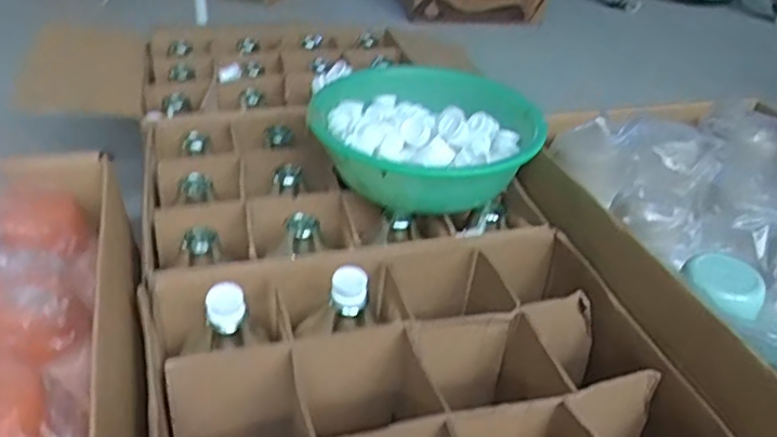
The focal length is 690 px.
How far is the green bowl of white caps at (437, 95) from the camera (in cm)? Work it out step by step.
Edge pixels: (308, 127), (548, 128)
Actual size ≈ 37.8 cm
Apparent size = √((548 - 308)² + (128 - 127)²) = 240 px
Depth = focal length × actual size / apparent size = 690 × 37.8 / 240 = 108.7 cm
